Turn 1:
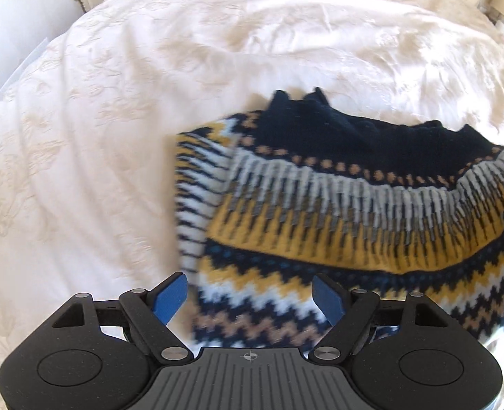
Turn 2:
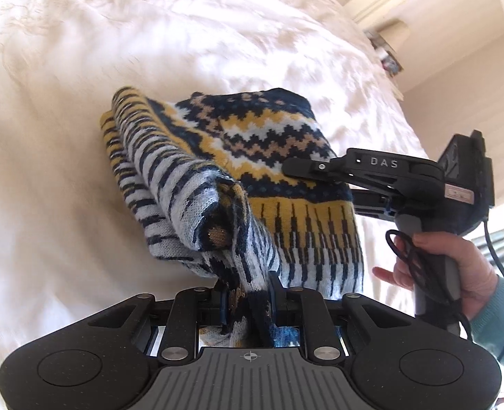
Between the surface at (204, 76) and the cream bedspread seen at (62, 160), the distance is 19.3 cm.
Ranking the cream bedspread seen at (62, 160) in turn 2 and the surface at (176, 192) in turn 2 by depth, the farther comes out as the cream bedspread seen at (62, 160) in turn 2.
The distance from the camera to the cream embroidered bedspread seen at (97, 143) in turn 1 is 25.4 cm.
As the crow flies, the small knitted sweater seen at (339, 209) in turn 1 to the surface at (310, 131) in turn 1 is 8.7 cm.
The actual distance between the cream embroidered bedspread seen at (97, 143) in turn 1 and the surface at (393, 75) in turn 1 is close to 42.2 cm.
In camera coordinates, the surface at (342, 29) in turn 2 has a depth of 100.4 cm.
